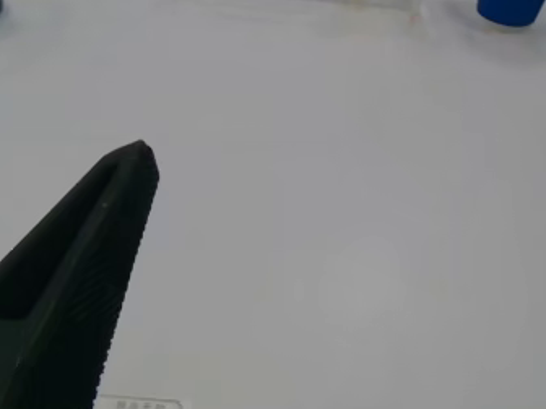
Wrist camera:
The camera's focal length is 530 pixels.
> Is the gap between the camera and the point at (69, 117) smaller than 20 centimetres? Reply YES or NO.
NO
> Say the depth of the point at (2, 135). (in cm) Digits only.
34.9
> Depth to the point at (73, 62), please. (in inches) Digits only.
16.3
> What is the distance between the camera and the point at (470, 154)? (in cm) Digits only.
35.2
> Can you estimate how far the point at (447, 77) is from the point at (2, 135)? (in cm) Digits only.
33.0
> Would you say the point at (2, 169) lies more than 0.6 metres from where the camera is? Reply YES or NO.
NO
